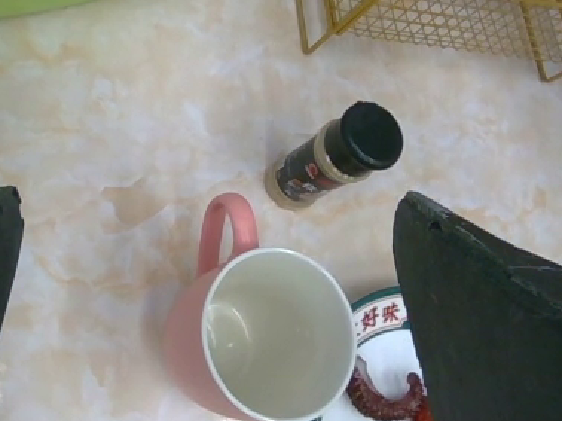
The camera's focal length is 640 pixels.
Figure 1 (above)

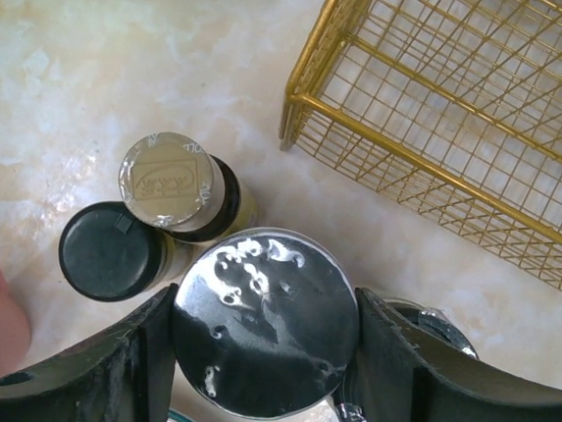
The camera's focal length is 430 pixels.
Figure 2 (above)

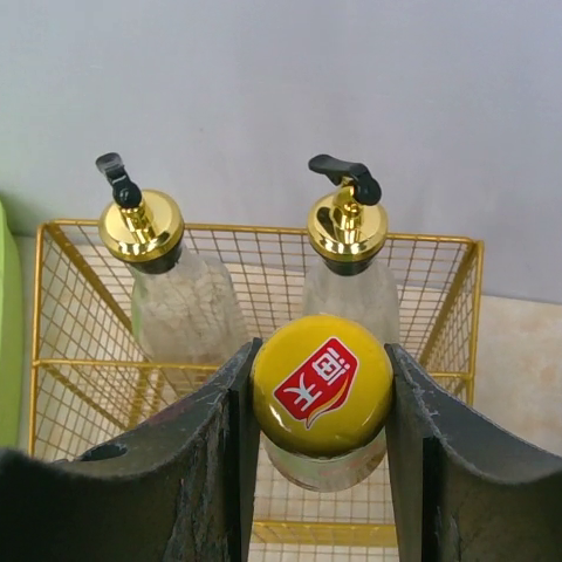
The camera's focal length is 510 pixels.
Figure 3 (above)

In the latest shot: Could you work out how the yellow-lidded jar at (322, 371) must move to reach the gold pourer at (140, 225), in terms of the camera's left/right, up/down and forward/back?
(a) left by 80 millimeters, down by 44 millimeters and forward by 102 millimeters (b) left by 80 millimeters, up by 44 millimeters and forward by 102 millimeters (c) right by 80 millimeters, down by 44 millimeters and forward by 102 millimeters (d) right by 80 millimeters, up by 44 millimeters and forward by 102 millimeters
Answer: b
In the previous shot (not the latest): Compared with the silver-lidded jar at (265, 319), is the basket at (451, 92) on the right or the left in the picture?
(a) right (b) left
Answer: a
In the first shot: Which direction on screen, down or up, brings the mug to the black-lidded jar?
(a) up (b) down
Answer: a
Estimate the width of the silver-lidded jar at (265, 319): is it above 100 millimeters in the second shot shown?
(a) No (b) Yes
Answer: a
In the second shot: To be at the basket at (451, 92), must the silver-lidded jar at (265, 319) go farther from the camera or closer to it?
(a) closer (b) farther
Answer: b
